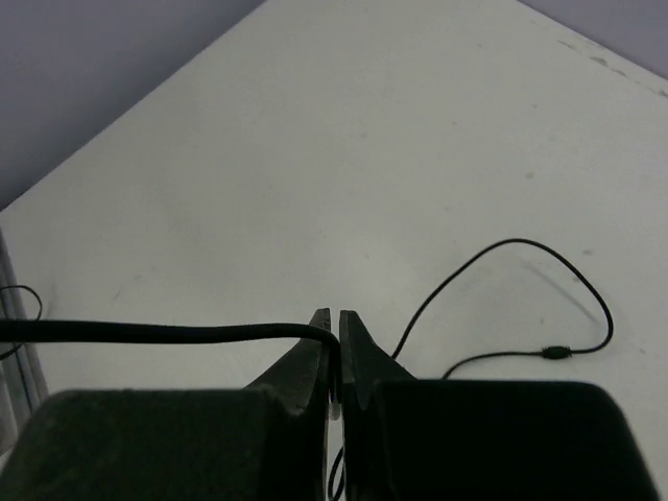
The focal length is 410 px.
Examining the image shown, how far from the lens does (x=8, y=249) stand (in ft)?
1.815

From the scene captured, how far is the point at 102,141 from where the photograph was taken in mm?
581

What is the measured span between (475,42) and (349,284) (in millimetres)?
315

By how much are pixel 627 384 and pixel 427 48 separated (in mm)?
399

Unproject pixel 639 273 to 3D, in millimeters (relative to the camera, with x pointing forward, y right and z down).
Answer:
(334, 247, 17)

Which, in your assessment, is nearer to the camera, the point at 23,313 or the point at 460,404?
the point at 460,404

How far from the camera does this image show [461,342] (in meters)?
0.352

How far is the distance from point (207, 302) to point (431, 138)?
29.5 cm

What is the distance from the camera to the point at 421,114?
44.9 cm

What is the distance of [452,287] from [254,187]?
25.0cm

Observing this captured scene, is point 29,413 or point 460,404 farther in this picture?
point 29,413

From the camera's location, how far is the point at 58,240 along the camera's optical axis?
53.3 cm

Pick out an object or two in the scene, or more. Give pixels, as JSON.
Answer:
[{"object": "cable", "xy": [157, 334]}]

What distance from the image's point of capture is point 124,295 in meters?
0.470

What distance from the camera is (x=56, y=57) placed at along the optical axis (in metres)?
0.529

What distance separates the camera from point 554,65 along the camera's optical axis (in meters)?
0.425

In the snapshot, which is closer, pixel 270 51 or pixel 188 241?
pixel 188 241

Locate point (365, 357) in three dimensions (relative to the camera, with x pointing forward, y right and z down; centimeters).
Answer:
(9.7, 0.6, 2.5)
